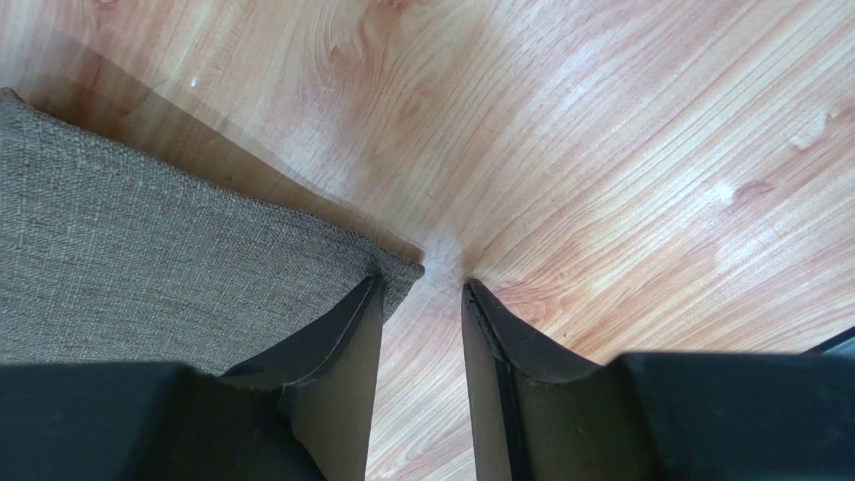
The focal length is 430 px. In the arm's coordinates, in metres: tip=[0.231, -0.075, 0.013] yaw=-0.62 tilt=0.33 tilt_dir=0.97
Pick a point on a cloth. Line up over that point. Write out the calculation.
Cloth: at (164, 269)
Going straight down, the gripper lands at: (420, 285)
Offset right in the image: about -0.087 m
Offset up in the image: about 0.009 m
Image right, in the arm's axes = (cos(yaw), sin(yaw)) = (cos(-0.62), sin(-0.62)) = (0.814, -0.581)
Image up, in the arm's axes = (-sin(yaw), cos(yaw)) = (0.581, 0.814)
Move = offset right * image right + offset up * image up = -0.087 * (0.814, -0.581) + 0.009 * (0.581, 0.814) = (-0.066, 0.058) m
Goal = tip + move = (0.231, -0.075) + (-0.066, 0.058) = (0.165, -0.017) m
Length of the move = sqrt((-0.066)^2 + 0.058^2) = 0.088 m
Lined up to begin with (within 0.02 m)? 0.088 >= 0.02, so no
